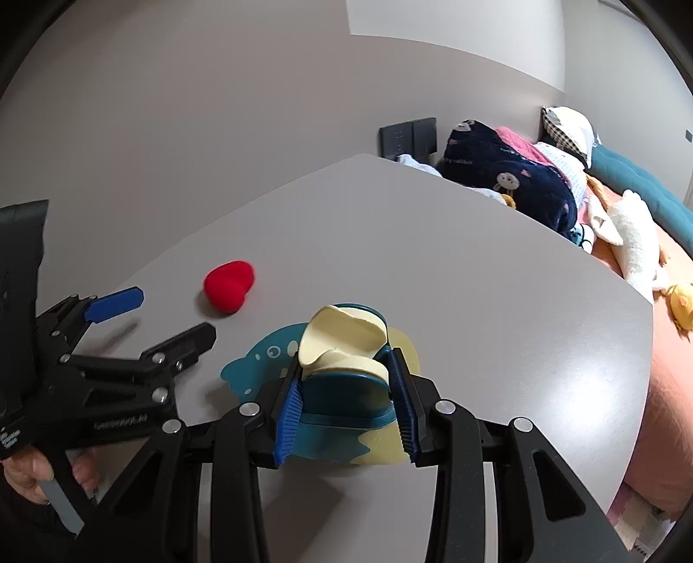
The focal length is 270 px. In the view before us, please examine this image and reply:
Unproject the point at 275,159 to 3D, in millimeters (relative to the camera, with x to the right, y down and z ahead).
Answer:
(-102, -186, 333)

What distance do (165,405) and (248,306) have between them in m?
0.129

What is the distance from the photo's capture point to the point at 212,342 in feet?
0.492

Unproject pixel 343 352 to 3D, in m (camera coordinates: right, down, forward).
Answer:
(-0.002, 0.026, 0.112)

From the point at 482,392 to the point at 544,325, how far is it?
82 millimetres

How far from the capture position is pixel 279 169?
13.65 inches

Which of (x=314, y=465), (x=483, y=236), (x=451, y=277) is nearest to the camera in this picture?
(x=314, y=465)

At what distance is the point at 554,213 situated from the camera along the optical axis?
0.343 metres

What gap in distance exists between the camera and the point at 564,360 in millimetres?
143

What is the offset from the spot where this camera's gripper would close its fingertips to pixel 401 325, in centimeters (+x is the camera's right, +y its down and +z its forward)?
(3.6, -1.3, 5.5)

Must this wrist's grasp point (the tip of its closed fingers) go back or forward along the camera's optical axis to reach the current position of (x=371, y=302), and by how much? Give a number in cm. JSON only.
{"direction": "forward", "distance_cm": 7.2}

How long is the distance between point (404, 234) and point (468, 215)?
3.44 inches

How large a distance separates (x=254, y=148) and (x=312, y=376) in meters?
0.323

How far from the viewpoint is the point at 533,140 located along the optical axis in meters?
1.040

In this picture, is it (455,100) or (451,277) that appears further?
(455,100)

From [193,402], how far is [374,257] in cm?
19.1

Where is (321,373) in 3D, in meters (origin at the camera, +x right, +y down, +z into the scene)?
(-0.010, 0.031, 0.096)

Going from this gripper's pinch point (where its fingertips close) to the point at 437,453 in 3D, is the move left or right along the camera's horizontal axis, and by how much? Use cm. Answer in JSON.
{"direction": "right", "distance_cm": 2.4}

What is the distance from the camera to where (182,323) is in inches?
8.11

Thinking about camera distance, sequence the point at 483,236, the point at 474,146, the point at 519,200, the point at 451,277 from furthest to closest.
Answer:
the point at 474,146, the point at 519,200, the point at 483,236, the point at 451,277

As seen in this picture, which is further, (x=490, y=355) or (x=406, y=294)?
(x=406, y=294)

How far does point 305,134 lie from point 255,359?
1.101 ft

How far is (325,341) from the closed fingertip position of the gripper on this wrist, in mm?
25

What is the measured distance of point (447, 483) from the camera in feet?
0.154

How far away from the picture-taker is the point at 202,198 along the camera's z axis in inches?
11.53

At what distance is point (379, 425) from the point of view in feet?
0.356
